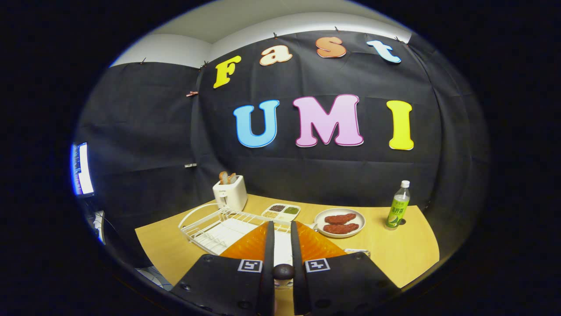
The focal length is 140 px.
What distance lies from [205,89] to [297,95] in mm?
819

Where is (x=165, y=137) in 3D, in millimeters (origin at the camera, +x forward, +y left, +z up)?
(757, 864, 223)

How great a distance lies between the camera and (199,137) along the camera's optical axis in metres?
0.957

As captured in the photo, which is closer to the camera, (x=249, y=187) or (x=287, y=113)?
(x=287, y=113)

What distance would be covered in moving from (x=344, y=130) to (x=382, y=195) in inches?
17.83

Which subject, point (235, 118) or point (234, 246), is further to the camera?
point (235, 118)

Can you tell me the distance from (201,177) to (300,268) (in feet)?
3.726

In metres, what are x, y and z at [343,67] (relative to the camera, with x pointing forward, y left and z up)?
(0.568, -0.330, 0.610)

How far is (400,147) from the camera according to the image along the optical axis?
0.552 meters

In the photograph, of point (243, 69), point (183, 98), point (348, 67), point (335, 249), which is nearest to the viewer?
point (335, 249)

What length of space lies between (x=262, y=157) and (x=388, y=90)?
86.1cm

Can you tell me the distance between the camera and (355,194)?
2.229 ft

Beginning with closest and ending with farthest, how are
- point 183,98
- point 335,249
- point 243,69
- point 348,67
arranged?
point 335,249, point 348,67, point 243,69, point 183,98

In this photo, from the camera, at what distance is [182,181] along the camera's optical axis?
34.92 inches

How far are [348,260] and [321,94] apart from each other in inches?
30.54

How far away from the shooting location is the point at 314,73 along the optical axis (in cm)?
63.2

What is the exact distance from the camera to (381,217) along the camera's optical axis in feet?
1.489

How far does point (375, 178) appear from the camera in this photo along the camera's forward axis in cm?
62.8

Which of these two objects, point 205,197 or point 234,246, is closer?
point 234,246

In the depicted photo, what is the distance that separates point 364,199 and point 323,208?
25.7cm

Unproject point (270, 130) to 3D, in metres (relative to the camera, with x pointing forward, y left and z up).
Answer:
(0.782, 0.075, 0.214)

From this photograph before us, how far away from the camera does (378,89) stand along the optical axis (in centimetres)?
53.2

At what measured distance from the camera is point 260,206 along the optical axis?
0.699 meters
